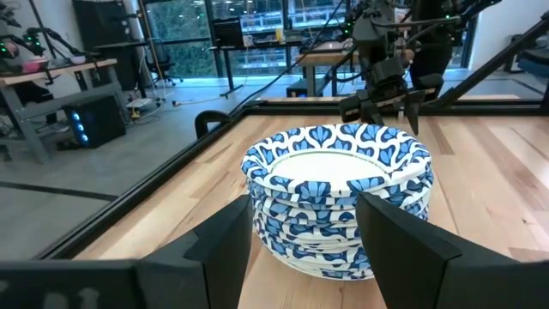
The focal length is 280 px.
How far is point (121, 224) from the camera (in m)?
0.39
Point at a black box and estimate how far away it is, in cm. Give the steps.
Pixel: (94, 117)
Edges: (87, 99), (105, 142)
Size in the image = √((105 − 87)² + (142 − 99)²) = 47 px
Actual size ≈ 49.8 cm
Depth = focal length × actual size / size in the image = 280 × 49.8 / 47 = 296.7 cm
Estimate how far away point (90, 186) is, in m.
2.25
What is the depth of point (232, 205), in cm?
9.4
